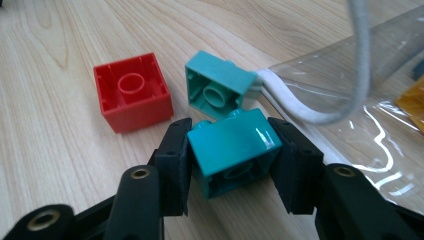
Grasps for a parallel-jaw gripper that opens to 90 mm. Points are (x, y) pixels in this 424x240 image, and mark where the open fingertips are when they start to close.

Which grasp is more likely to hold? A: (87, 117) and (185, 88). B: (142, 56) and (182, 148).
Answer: B

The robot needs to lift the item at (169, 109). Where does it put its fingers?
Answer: [[105, 61], [163, 166]]

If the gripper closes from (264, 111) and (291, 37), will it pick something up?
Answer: No

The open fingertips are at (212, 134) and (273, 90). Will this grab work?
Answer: No

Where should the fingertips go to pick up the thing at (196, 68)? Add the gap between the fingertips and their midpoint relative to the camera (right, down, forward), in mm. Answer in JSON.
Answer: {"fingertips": [[204, 155], [252, 63]], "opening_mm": 69, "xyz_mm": [11, -10, 120]}

